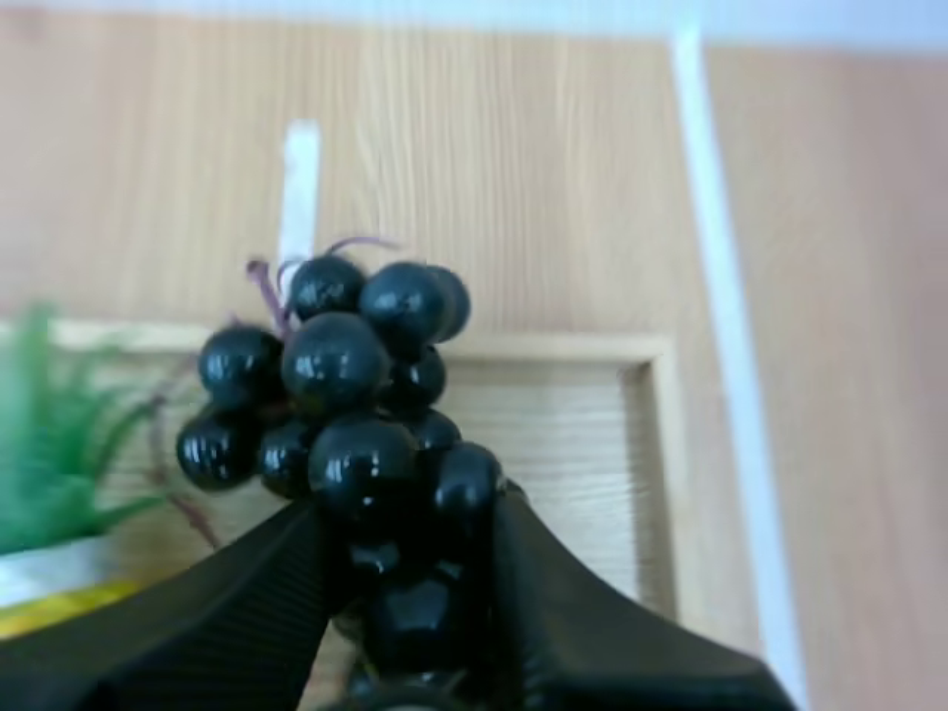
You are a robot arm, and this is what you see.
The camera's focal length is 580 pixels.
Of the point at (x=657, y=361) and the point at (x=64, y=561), the point at (x=657, y=361) is lower.
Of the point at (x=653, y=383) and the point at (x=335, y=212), the point at (x=653, y=383) is higher.
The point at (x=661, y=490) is 18 millimetres above the tabletop.
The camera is 199 millimetres above the tabletop.
